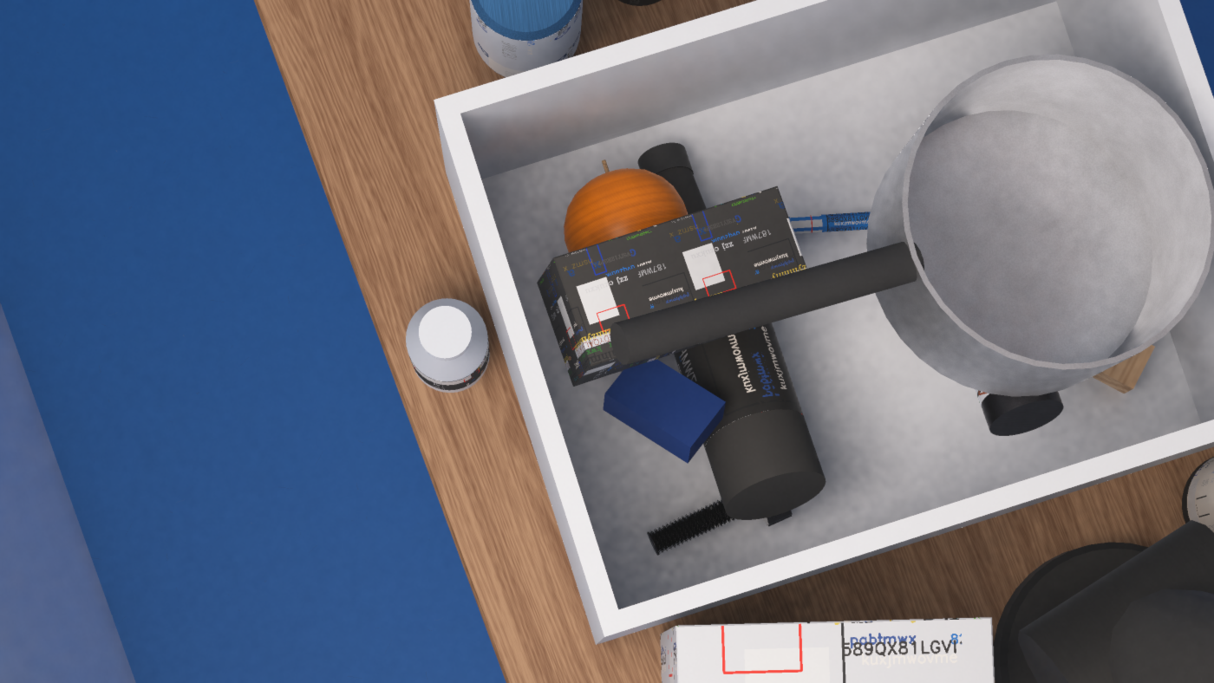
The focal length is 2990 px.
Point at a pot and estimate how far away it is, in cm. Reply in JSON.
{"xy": [1008, 236], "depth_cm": 165.7}
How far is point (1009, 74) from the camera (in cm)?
160.1
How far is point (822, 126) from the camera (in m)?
1.824
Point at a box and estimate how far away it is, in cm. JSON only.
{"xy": [662, 274], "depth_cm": 163.0}
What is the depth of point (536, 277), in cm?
180.9
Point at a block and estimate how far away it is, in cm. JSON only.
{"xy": [664, 407], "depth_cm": 168.3}
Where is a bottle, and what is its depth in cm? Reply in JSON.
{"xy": [447, 345], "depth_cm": 169.9}
